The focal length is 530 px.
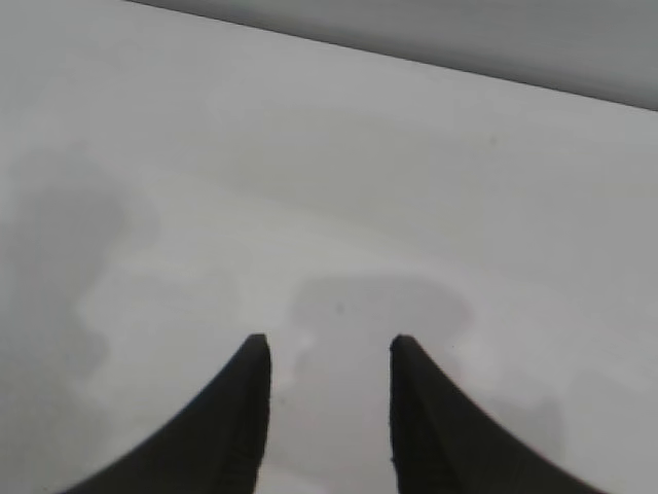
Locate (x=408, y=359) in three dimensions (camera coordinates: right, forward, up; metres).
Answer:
(0.016, 0.110, -0.026)

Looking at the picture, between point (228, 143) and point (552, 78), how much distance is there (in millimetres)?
207

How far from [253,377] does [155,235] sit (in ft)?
0.740

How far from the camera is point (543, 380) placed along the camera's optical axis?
0.270 m

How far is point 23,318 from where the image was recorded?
1.006 ft

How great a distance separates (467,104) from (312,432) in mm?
207

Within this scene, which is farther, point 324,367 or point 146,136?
point 146,136

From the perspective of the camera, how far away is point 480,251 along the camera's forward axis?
0.290 meters

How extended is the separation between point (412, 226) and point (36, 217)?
0.742 ft

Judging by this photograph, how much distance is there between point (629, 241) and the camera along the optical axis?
0.933 feet

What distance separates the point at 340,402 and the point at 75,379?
0.484ft

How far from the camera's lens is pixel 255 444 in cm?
11.4

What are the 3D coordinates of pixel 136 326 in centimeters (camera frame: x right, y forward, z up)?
(-11.0, 29.9, -5.1)

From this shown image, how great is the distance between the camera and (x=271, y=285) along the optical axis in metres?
0.297

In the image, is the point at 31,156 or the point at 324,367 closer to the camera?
the point at 324,367

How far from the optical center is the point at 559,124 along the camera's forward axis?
308mm

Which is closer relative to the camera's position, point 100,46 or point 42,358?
point 42,358

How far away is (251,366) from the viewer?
105 millimetres

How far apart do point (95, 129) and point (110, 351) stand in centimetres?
14.0

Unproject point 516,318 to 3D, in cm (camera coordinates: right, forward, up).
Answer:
(9.7, 27.9, -4.4)

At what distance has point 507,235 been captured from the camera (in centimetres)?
29.1
